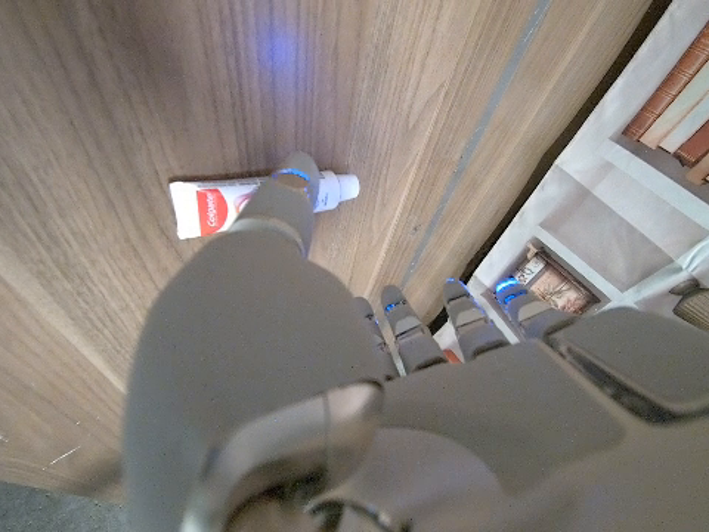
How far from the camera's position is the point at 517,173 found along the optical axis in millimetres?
468

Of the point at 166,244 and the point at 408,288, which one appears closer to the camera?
the point at 166,244

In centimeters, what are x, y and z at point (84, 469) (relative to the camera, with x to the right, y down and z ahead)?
(-28.2, 19.6, 33.0)

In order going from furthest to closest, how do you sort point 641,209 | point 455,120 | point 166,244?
point 641,209 > point 455,120 > point 166,244

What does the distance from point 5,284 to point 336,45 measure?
196 millimetres

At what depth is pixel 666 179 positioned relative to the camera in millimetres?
381

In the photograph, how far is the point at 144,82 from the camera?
5.30 inches

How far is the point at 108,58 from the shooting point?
0.12 metres

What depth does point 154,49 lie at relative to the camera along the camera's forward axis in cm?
13.0

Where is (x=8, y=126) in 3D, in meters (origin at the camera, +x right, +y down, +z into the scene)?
(-0.126, -0.046, 0.119)

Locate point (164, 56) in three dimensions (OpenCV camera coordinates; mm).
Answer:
(-76, -76, 134)

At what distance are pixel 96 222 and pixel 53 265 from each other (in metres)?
0.03

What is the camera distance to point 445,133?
11.46 inches

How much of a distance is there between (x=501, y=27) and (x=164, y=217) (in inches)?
9.89

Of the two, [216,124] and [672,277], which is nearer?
[216,124]

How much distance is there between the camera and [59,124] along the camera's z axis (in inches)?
5.03

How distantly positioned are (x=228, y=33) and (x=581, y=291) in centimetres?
56.4

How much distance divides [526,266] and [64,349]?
603mm

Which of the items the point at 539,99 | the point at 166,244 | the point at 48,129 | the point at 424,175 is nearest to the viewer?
the point at 48,129

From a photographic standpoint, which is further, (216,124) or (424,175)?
(424,175)

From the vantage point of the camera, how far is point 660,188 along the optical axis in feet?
1.27

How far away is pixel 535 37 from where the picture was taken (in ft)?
0.89

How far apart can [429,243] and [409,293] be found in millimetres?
141
